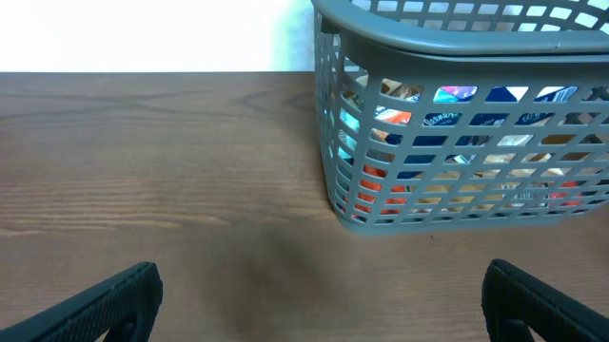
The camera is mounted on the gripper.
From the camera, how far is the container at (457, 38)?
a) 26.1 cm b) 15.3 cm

b

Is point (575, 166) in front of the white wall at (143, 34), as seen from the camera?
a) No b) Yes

b

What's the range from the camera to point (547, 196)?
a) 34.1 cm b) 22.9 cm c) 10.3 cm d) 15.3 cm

a

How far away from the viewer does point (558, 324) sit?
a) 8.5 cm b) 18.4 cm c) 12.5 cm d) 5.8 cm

d

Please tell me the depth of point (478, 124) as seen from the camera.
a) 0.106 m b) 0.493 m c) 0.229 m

c

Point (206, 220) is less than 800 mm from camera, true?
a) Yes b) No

a

